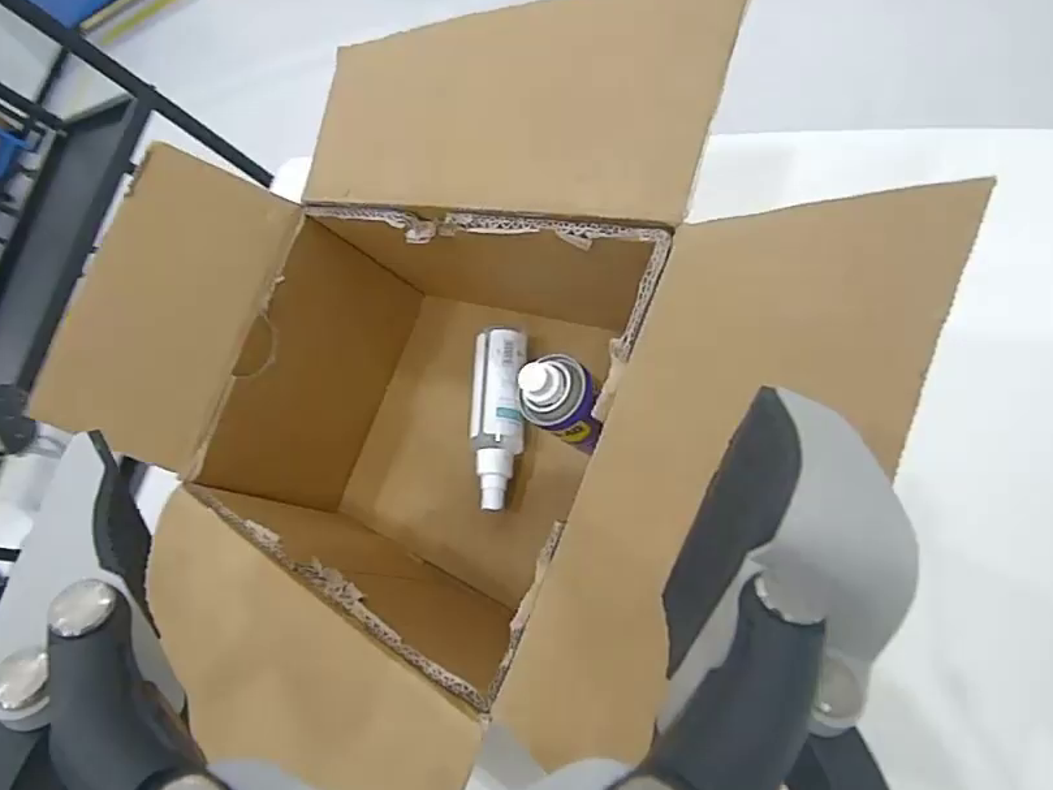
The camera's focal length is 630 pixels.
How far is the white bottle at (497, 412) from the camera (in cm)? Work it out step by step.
Real size: about 13.5 cm
Edge pixels: (496, 512), (499, 327)
Apparent size = sqrt((499 - 496)^2 + (512 - 327)^2) = 185 px
Distance = focal length * real size / apparent size = 630 * 13.5 / 185 = 46.0 cm
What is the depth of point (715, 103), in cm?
27.7
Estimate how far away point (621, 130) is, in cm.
30.5
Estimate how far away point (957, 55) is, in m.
0.947
